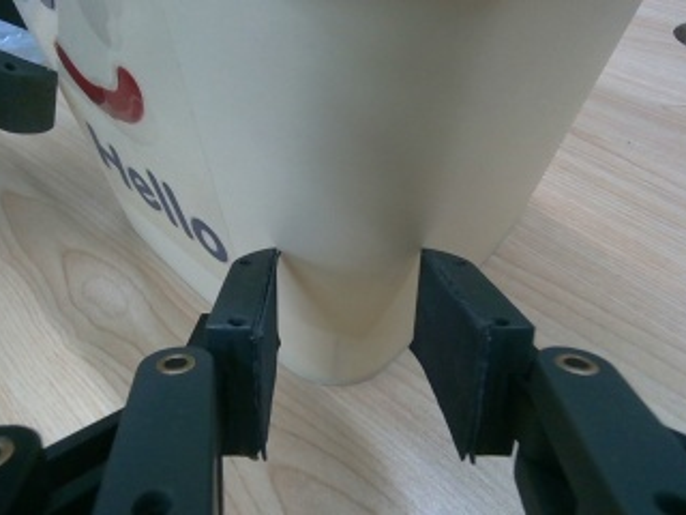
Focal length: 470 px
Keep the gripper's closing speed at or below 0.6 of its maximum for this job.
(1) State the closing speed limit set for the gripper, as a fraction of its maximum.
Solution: The closing speed limit is 0.6 of the gripper's maximum.
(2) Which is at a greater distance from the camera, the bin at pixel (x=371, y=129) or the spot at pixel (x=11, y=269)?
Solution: That would be the spot at pixel (x=11, y=269).
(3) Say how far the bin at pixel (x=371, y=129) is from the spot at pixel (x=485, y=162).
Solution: They're about 4 centimetres apart.
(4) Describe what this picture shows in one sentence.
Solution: Two black gripper fingers are on either side of the rounded corner of a large cream-coloured container with printing on its side, on a light wood-grain surface.
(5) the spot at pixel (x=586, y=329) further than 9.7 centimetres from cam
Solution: yes
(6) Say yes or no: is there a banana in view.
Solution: No, there isn't.
